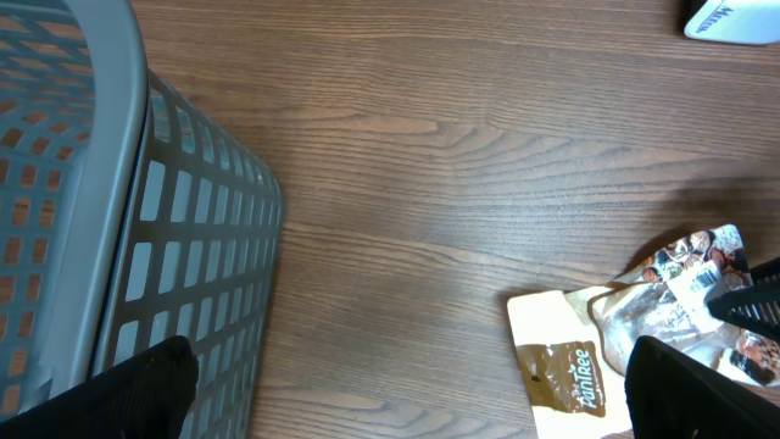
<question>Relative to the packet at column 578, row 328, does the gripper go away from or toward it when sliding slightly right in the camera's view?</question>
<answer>toward</answer>
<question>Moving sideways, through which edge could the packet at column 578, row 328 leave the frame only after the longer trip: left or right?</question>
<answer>left</answer>
